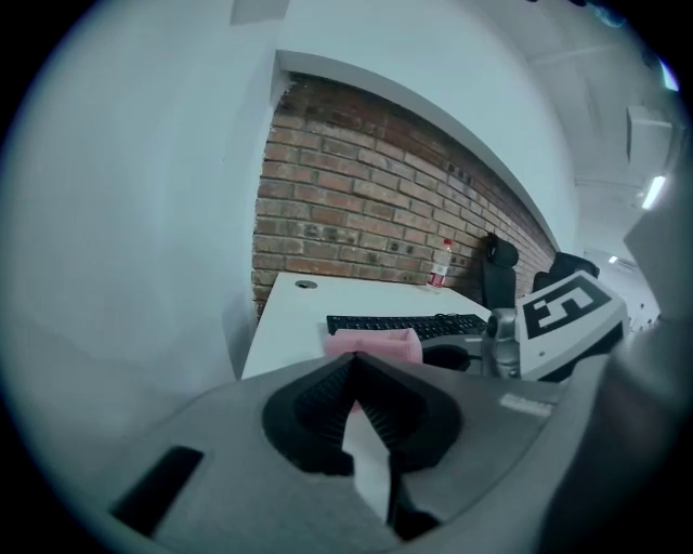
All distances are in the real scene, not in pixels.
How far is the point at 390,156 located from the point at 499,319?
2.058 ft

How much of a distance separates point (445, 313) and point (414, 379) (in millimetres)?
479

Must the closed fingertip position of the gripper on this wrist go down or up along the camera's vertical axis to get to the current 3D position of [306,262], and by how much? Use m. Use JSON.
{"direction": "up", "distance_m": 0.096}

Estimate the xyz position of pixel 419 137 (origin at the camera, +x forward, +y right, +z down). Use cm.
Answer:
(51.6, 27.7, -55.1)

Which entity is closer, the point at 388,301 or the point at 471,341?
the point at 471,341

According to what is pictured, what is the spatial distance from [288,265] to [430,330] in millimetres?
464

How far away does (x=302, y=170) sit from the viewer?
18.00 inches

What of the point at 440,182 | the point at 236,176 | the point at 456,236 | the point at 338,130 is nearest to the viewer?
the point at 236,176

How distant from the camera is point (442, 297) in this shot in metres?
0.606

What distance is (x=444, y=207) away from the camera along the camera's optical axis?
2.101ft

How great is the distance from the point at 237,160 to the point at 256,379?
17.85 inches

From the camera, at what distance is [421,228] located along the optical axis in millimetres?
640

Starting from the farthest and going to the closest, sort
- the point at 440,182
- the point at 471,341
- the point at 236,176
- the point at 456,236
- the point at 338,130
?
1. the point at 456,236
2. the point at 440,182
3. the point at 338,130
4. the point at 236,176
5. the point at 471,341

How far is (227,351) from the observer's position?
0.369m

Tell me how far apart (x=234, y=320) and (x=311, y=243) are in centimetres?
34.2

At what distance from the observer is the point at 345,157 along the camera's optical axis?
1.572 ft

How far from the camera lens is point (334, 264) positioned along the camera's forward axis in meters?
0.583

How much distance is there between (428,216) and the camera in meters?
0.632

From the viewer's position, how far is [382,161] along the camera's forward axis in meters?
0.514

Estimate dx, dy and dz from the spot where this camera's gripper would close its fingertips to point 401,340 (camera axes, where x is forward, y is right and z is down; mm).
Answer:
(27, 37, 5)

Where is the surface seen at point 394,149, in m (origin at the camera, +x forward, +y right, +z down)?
(0.510, 0.163, -0.464)

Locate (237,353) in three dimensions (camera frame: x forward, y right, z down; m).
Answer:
(0.426, -0.355, 0.248)

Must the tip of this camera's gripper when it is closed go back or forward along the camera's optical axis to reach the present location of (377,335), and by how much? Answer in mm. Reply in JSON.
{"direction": "forward", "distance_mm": 39}

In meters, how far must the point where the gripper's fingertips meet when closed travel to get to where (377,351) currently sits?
0.035

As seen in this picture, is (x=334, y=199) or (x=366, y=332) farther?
(x=334, y=199)

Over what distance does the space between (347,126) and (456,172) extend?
20.78 inches
